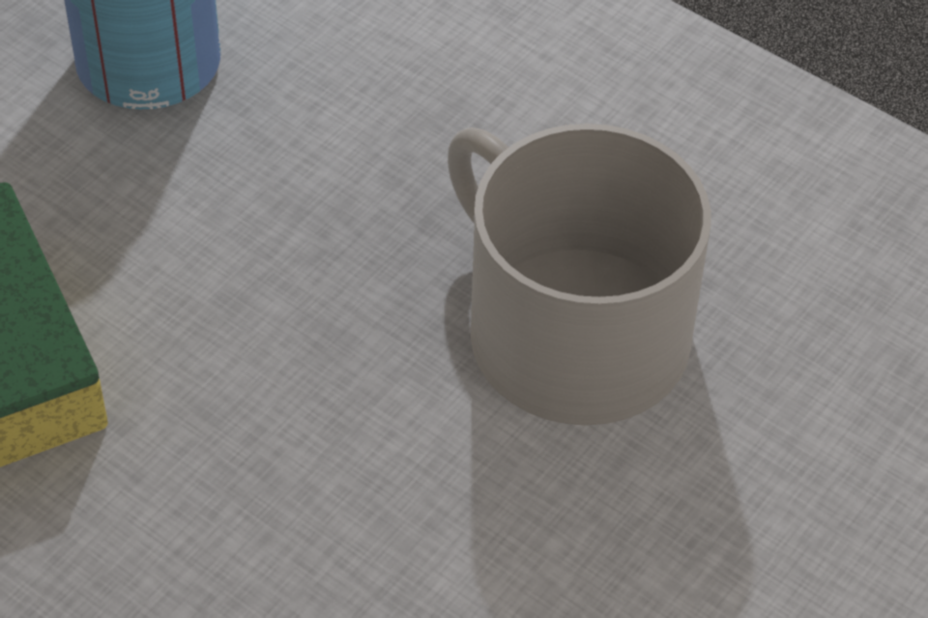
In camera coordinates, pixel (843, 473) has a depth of 86.1 cm.
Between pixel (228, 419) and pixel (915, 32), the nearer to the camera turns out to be pixel (228, 419).
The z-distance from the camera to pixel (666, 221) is 88.4 cm.
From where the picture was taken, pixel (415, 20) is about 101.2 cm away.
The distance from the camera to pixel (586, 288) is 91.1 cm.
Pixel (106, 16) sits 92.4 cm from the camera.
